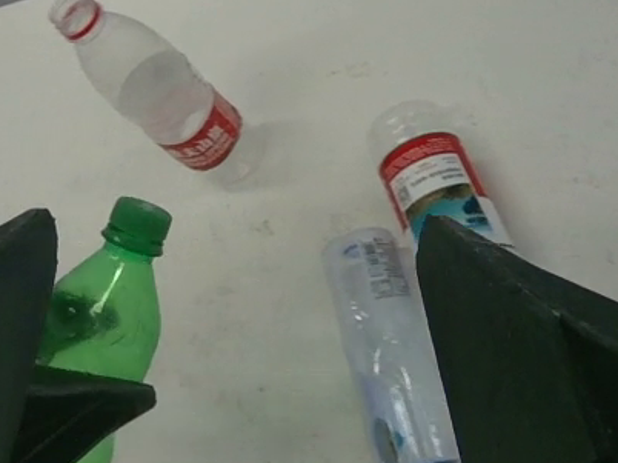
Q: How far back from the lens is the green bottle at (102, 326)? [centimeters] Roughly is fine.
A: 32 centimeters
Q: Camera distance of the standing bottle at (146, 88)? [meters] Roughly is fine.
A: 0.48 meters
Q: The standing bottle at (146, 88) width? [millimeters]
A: 62 millimeters
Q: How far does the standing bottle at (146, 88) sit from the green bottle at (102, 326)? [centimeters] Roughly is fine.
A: 21 centimeters
